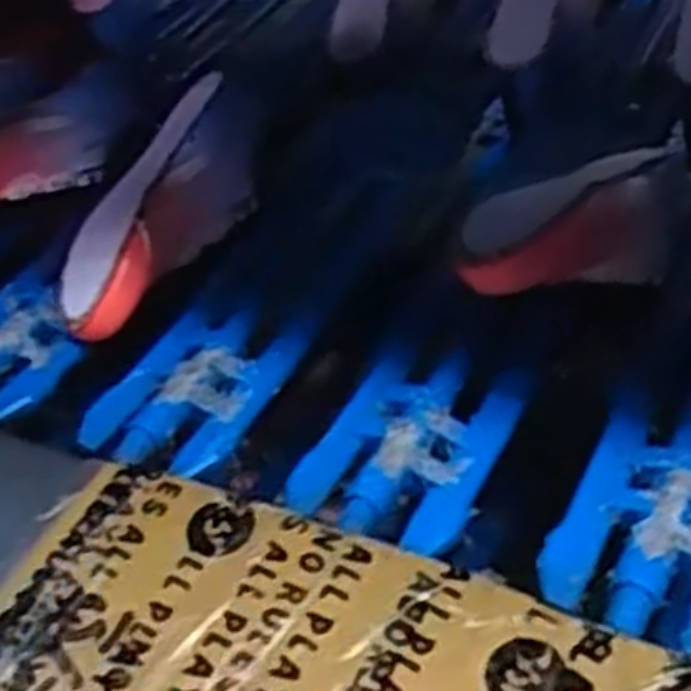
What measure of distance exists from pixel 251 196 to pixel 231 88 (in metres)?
0.087

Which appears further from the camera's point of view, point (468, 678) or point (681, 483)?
point (681, 483)

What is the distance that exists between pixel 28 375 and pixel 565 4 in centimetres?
49.5

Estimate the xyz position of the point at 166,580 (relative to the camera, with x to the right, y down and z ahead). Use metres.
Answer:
(-0.083, 0.107, 0.547)

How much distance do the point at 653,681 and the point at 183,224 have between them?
42.3 cm

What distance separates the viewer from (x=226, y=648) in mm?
517

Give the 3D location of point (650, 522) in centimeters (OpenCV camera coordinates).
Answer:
(14.4, 8.3, 56.2)

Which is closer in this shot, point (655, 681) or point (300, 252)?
point (655, 681)

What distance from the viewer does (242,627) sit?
523 millimetres

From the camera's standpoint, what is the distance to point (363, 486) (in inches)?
24.02

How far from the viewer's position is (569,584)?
557mm

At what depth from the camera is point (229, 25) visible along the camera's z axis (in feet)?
3.537

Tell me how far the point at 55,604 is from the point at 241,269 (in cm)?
29.1

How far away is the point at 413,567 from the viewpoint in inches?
21.00

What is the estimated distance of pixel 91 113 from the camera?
85.9cm

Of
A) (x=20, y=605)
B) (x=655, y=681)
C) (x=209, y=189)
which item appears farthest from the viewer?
(x=209, y=189)

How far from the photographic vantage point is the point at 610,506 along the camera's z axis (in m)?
0.582

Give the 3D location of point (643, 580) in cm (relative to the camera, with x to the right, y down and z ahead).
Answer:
(13.6, 10.6, 54.3)

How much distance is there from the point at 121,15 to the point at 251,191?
35.6cm

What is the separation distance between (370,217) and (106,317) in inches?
7.98

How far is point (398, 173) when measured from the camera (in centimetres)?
84.3

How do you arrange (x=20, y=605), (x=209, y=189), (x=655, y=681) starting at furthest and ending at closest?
(x=209, y=189), (x=20, y=605), (x=655, y=681)

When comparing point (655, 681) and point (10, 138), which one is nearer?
point (655, 681)
